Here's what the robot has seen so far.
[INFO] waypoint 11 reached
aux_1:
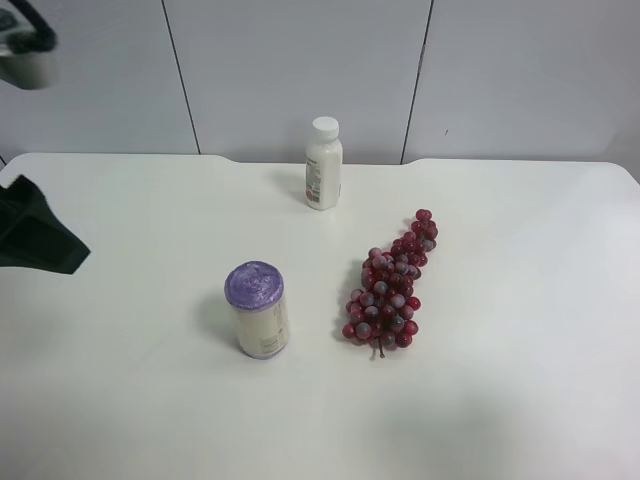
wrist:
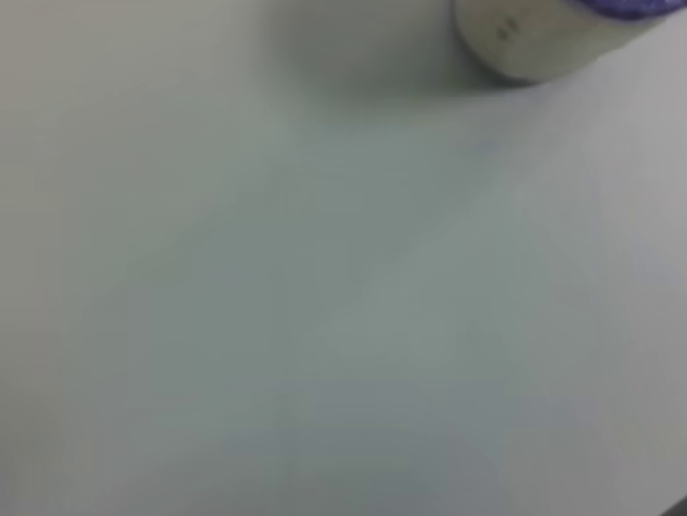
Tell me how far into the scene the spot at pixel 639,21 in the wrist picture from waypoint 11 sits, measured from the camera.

Close to 0.253 m.

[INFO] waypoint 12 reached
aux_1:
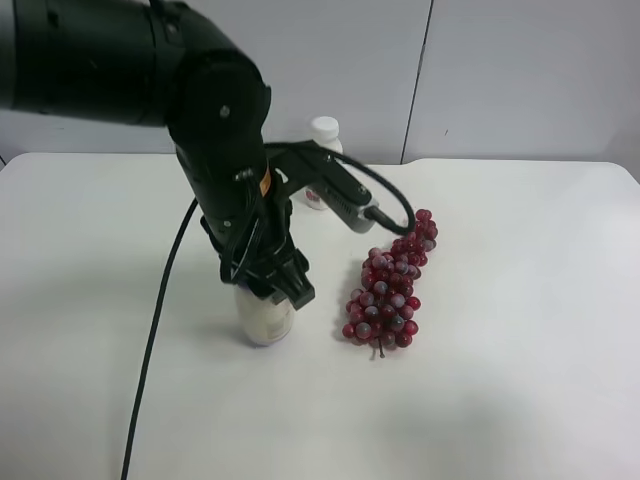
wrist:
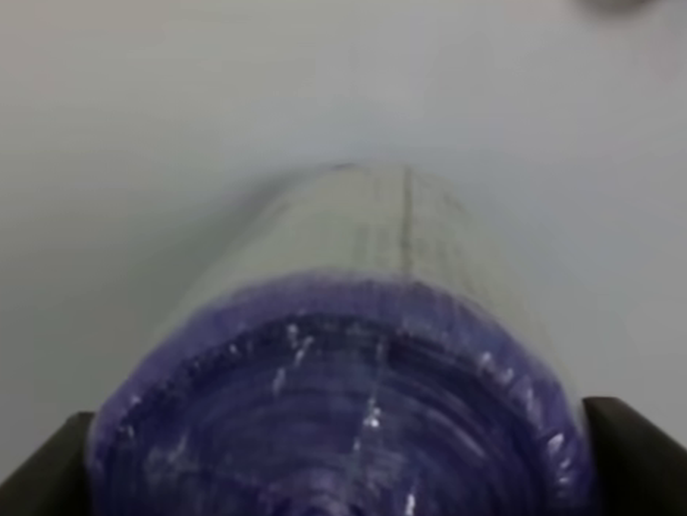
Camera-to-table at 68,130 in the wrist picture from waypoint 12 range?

Maybe 0.225 m.

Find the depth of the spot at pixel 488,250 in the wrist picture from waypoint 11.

The spot at pixel 488,250 in the wrist picture from waypoint 11 sits about 0.359 m away.

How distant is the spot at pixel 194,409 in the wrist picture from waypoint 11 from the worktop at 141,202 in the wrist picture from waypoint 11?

Approximately 0.084 m.

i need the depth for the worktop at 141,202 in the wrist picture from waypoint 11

Depth: 0.348 m.

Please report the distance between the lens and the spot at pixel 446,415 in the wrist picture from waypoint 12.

Estimated at 0.093 m.

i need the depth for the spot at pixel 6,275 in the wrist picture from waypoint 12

Approximately 0.237 m.

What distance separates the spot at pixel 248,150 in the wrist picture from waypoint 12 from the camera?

The depth is 0.224 m.

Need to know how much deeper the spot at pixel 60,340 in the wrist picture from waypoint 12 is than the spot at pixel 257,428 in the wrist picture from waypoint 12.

The gap is 0.147 m.

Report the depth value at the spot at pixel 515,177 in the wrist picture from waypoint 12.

It's roughly 0.221 m from the lens.

